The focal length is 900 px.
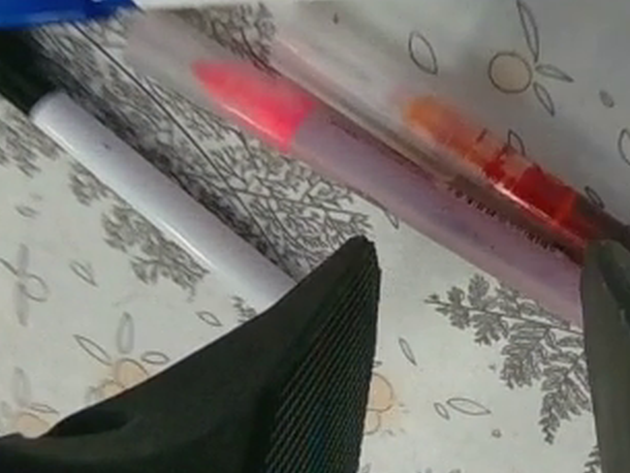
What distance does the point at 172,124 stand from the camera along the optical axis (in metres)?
0.200

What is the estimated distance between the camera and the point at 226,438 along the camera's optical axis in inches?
2.91

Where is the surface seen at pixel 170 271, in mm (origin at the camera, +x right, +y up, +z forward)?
(-31, -7, 214)

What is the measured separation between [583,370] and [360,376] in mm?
73

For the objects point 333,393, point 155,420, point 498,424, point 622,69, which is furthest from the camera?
point 498,424

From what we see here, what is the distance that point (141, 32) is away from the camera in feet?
0.636

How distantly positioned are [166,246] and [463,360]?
0.236 feet

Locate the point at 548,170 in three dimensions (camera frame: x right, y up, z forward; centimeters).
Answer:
(4.6, 1.3, 17.0)

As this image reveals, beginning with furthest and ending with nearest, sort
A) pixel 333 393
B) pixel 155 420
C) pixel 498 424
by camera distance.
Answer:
pixel 498 424 > pixel 333 393 > pixel 155 420

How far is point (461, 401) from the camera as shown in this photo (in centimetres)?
19.7

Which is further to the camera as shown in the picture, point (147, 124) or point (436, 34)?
point (147, 124)

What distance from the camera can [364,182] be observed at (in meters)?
0.177

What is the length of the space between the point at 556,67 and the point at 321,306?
0.258 ft

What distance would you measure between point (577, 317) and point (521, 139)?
3.6 centimetres

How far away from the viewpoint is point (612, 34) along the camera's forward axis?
0.513 feet

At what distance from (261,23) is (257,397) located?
11.4 cm

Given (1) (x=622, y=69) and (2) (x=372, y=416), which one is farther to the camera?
(2) (x=372, y=416)

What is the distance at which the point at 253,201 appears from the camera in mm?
199

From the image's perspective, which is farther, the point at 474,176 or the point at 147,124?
the point at 147,124

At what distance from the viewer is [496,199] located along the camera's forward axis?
17.0cm

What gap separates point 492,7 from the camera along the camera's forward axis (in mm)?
163

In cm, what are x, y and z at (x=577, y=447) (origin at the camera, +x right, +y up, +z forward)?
(5.7, -4.5, 19.0)

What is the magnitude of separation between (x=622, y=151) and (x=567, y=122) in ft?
0.040
